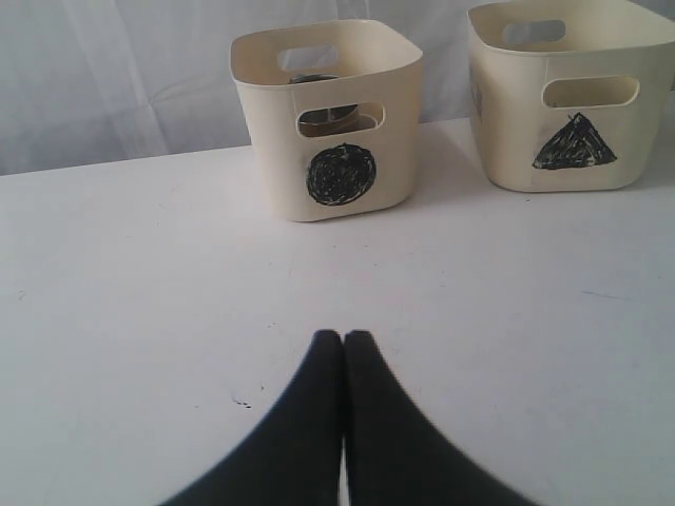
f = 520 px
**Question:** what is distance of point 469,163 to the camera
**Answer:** 606 millimeters

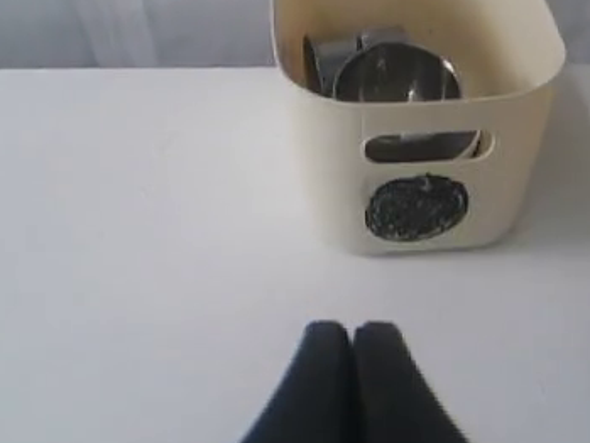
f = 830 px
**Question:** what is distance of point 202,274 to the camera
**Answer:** 578 millimeters

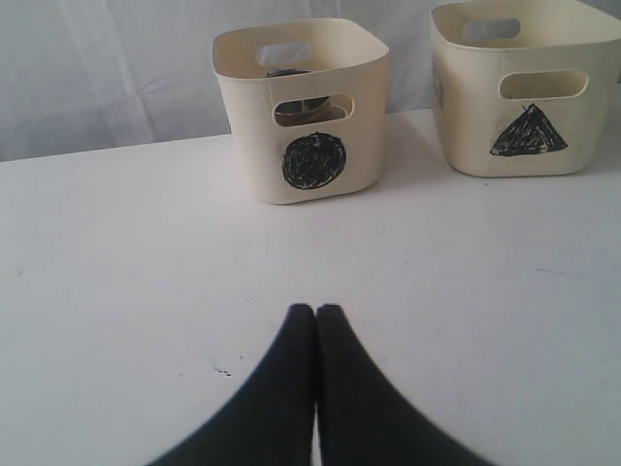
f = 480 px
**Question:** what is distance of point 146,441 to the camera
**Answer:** 296 millimeters

